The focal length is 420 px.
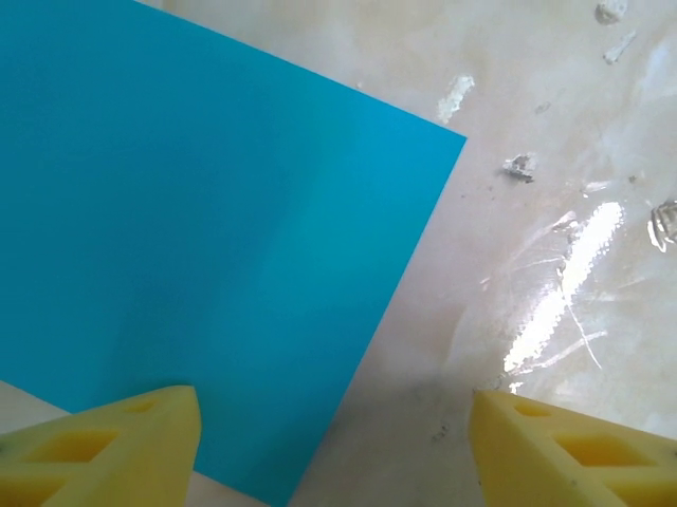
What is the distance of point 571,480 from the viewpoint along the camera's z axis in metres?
0.06

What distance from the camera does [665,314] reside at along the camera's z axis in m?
0.10

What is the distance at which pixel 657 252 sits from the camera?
103 mm

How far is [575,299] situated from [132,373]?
111 millimetres

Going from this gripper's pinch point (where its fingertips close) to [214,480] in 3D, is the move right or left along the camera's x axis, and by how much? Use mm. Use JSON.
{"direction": "left", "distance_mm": 30}

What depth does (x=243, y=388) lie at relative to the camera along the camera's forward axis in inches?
4.02

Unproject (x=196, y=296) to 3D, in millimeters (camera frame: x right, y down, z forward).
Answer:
(-34, 10, 103)

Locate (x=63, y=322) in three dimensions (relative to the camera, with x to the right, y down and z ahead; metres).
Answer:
(-0.067, 0.016, 0.103)

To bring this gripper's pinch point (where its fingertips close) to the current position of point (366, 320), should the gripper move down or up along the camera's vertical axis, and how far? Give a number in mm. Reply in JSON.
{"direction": "up", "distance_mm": 19}

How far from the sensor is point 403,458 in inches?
3.98

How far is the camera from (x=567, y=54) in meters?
0.10

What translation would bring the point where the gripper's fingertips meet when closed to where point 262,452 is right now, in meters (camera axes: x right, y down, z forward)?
(-0.018, 0.014, 0.008)

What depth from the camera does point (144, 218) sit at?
0.340 feet

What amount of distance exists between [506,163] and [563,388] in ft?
0.19

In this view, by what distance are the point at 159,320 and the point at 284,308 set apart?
0.102 feet

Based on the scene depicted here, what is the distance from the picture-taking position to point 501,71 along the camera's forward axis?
0.344 feet

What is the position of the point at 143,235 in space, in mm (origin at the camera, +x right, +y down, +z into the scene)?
(-47, -6, 104)

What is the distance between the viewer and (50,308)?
4.06 inches

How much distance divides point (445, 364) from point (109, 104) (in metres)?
0.11

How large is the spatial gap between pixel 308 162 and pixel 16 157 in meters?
0.07

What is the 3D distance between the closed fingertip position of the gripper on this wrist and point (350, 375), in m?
0.01

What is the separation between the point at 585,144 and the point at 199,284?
0.10 meters
